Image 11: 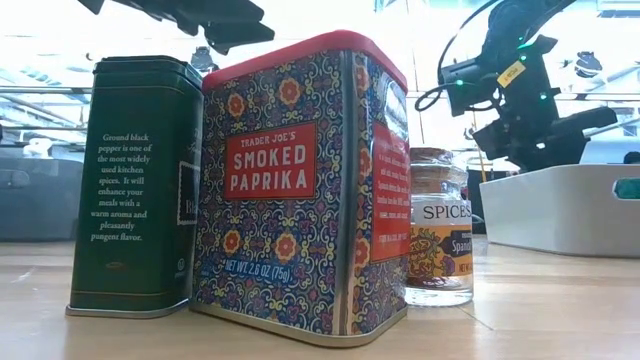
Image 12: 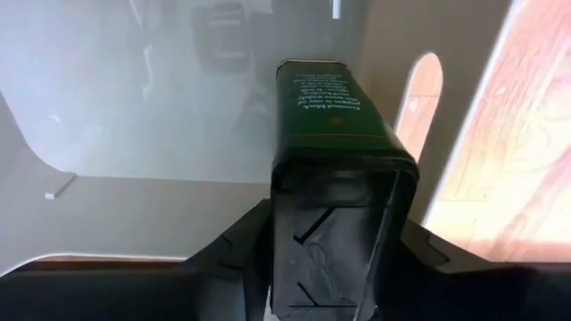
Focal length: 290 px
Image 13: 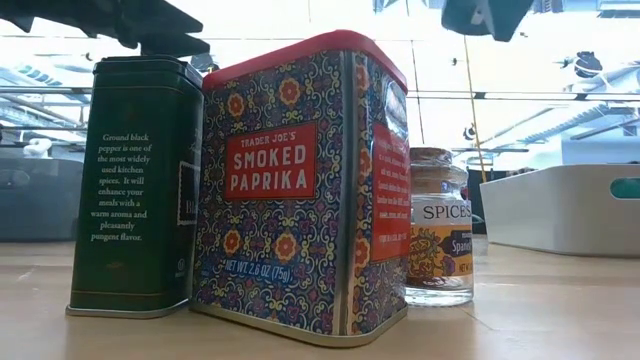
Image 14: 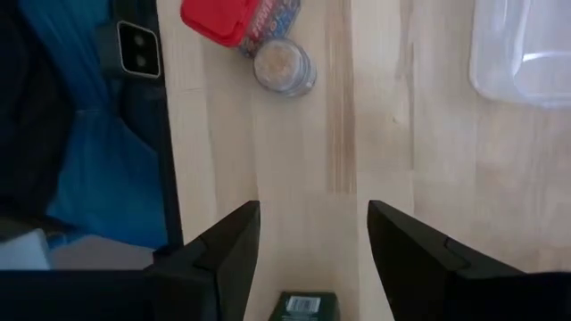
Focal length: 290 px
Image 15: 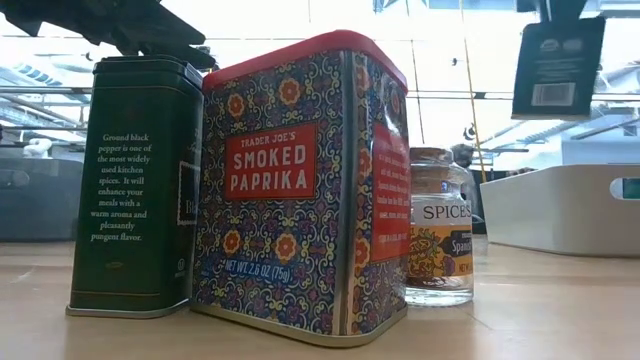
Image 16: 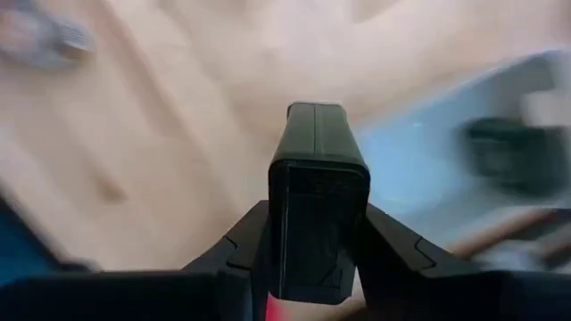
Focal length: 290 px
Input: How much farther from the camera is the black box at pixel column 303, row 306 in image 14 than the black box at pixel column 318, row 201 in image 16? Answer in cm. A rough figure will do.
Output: 18 centimetres
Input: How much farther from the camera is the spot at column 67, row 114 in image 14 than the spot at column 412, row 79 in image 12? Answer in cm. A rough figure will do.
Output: 41 centimetres
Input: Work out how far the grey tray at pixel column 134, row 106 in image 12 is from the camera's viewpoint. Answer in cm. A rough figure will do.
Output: About 15 centimetres
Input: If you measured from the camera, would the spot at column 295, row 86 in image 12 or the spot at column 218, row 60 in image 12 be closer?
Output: The spot at column 295, row 86 in image 12
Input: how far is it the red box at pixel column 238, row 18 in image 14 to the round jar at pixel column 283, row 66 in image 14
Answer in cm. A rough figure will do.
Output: About 4 centimetres
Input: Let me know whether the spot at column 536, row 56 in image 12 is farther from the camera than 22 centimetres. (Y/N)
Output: N
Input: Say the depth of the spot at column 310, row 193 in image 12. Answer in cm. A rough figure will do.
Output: About 7 centimetres
